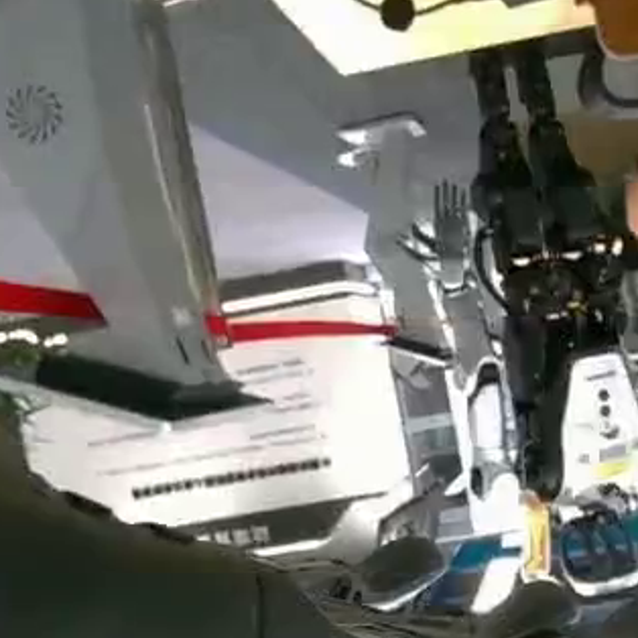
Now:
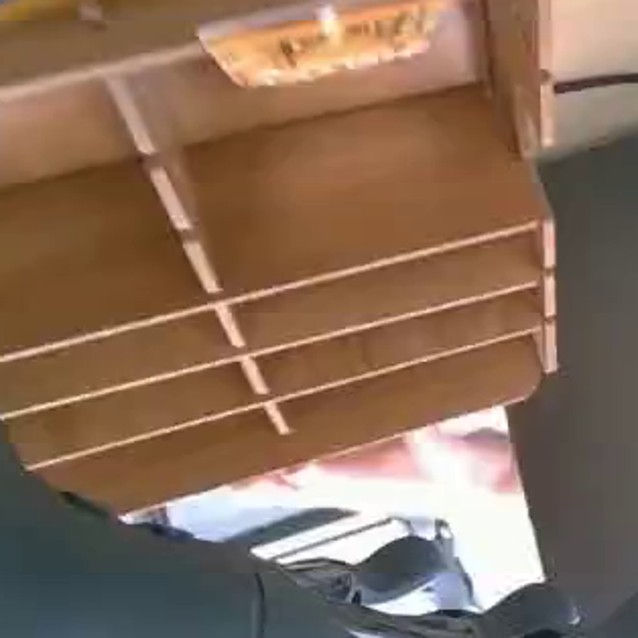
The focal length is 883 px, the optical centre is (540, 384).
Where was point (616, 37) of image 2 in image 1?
out of view
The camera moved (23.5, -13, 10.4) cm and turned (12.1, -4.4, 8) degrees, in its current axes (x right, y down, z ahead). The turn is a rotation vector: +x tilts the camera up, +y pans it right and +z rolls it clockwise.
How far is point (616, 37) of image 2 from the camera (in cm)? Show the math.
Same point in image 1: out of view, so can't triangulate
Estimated depth ≈ 39.5 cm
